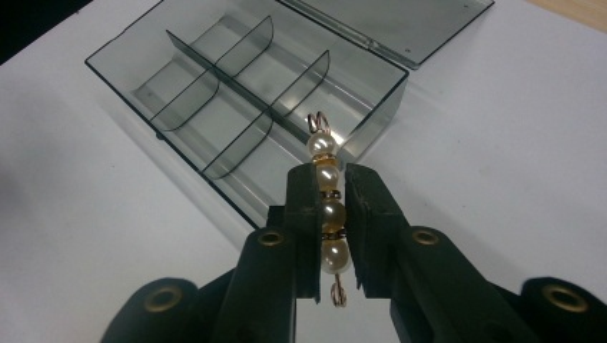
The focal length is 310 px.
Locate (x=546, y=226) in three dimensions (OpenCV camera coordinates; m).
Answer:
(0.138, 0.032, 0.176)

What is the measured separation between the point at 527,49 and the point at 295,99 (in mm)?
172

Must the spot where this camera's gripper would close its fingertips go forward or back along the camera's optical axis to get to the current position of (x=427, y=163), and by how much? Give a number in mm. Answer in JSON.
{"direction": "forward", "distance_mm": 88}

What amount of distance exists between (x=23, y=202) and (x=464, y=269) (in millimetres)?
295

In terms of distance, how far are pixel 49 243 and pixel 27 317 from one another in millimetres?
46

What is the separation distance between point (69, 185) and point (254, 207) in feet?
0.481

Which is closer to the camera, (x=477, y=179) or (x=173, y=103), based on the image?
(x=477, y=179)

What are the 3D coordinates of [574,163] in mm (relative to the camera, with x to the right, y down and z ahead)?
(165, -5, 187)

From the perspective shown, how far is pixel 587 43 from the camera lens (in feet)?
0.718

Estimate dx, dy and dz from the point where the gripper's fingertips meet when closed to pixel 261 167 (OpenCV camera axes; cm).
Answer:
(-3.7, -0.9, 10.1)

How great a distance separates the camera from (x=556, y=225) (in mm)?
175

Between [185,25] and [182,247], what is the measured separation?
17.8 cm

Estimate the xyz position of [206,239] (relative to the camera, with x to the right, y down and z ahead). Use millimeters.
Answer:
(-62, 44, 201)

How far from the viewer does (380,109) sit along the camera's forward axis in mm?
175

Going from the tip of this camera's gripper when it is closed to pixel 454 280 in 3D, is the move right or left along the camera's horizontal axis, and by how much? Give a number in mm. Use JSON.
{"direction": "right", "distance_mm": 19}

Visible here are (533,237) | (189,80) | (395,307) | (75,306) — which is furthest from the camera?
(189,80)

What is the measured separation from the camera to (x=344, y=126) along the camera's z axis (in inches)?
8.57

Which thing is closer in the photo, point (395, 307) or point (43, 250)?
point (395, 307)

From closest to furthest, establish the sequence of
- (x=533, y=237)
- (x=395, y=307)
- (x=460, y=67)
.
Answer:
(x=395, y=307) < (x=533, y=237) < (x=460, y=67)

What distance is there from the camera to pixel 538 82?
21.2 cm

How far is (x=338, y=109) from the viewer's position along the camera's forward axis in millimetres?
224

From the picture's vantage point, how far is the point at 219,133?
230 mm

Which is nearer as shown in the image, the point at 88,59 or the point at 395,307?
the point at 395,307

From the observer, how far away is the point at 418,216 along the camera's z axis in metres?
0.188

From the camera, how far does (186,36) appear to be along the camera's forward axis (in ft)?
0.854

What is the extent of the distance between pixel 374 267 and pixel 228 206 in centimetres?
14.6

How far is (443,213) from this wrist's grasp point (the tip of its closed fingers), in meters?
0.107
